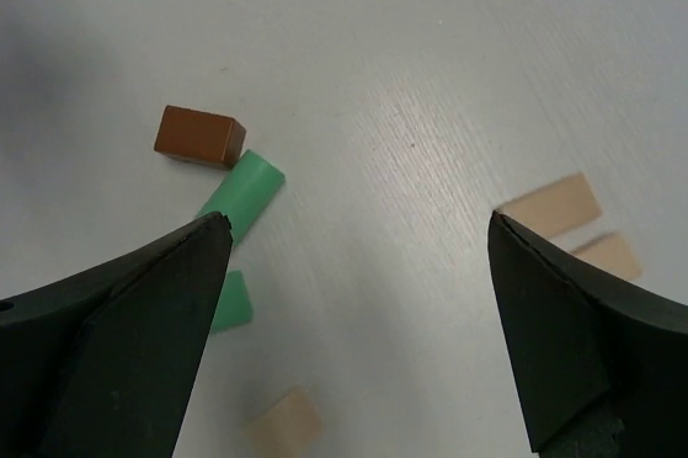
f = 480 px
[request] Can you estimate how wide the brown block at (196, 137) actually is (centimeters)?
[reply] 3.1 cm.
[request] The brown block at (196, 137) to the green block at (234, 307), how far (centimeters)?
[reply] 10.6 cm.
[request] The length of the brown block at (196, 137) is what (centimeters)?
[reply] 5.0 cm.
[request] Could you estimate how far the brown block at (196, 137) is from the camera (centimeters)?
[reply] 29.1 cm.
